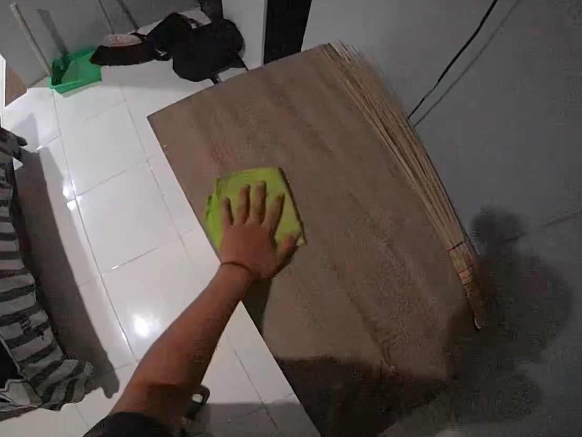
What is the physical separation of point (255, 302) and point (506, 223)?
58.4cm

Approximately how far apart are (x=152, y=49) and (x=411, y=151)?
1601mm

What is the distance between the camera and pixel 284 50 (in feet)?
3.746

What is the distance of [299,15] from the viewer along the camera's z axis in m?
0.975

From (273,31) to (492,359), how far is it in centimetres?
126.0

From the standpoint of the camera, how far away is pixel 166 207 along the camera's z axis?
1369 mm

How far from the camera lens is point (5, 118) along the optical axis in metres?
1.380

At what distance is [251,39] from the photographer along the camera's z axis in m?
1.236

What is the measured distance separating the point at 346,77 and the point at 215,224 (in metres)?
0.461

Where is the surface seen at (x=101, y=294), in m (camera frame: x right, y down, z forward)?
(-0.812, 0.331, 1.195)

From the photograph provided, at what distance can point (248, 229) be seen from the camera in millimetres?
561

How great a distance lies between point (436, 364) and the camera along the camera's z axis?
0.559 meters

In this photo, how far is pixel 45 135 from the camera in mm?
1420

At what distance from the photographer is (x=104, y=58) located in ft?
4.916

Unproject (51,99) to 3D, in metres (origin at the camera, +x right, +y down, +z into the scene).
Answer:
(-1.453, -0.756, 1.494)

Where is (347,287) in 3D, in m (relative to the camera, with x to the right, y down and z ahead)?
(0.103, 0.125, 0.573)
